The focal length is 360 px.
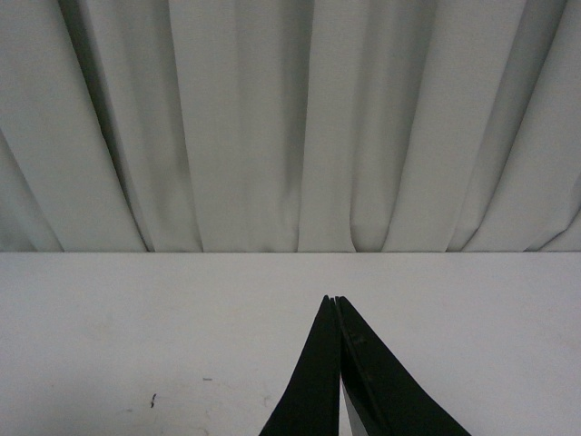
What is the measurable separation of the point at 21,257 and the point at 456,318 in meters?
0.652

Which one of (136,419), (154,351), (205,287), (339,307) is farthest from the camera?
(205,287)

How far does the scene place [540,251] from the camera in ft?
1.873

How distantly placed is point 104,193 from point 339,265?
0.352 m

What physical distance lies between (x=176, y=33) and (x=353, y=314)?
373mm

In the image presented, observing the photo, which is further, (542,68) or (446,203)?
(446,203)

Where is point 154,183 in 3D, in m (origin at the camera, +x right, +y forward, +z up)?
(-0.186, 0.493, 0.054)

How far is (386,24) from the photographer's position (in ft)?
1.224

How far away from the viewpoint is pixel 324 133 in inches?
16.60

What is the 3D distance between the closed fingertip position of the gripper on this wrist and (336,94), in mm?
339

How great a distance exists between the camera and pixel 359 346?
0.076 m

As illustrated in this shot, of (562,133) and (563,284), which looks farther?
(563,284)

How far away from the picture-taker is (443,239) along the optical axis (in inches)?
21.17

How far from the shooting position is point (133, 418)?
13.68 inches

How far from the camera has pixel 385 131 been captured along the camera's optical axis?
44.4cm

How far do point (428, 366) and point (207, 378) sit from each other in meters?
0.241

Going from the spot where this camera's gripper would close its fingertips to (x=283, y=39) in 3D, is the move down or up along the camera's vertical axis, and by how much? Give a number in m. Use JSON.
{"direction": "up", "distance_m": 0.215}

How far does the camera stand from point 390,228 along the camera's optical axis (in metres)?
0.529

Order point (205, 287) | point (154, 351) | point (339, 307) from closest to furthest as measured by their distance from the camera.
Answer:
1. point (339, 307)
2. point (154, 351)
3. point (205, 287)

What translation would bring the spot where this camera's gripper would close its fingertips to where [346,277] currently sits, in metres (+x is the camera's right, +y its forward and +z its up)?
(0.072, 0.423, -0.057)

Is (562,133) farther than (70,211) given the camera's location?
No

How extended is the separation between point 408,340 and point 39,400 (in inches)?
15.92

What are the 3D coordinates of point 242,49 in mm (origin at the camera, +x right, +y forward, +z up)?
(-51, 379, 182)

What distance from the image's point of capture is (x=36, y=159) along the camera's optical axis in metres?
0.460

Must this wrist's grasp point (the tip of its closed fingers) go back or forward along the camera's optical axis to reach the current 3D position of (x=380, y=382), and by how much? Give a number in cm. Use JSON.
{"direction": "back", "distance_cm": 3.4}

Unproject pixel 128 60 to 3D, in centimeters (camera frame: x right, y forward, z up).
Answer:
(-17.7, 39.1, 17.7)

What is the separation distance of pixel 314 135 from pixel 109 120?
0.260m
